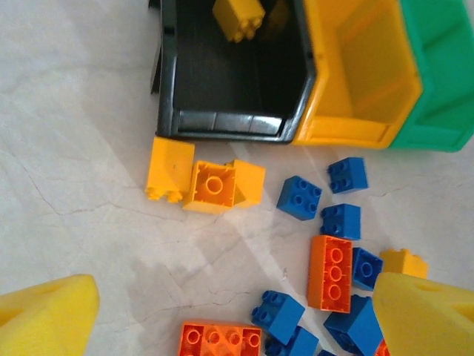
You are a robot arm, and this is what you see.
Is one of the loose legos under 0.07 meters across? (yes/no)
yes

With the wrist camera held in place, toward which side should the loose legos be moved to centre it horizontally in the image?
left

